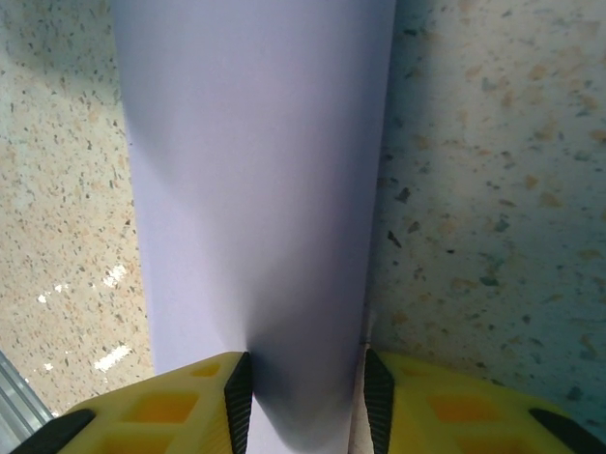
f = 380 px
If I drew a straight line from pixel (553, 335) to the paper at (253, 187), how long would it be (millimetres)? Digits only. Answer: 68
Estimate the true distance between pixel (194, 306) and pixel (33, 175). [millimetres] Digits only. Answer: 117
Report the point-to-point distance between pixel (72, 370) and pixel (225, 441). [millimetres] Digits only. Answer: 179
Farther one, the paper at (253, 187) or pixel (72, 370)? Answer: pixel (72, 370)
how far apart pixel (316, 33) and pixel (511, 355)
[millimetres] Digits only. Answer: 75
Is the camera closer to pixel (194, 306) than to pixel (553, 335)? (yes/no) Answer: No.
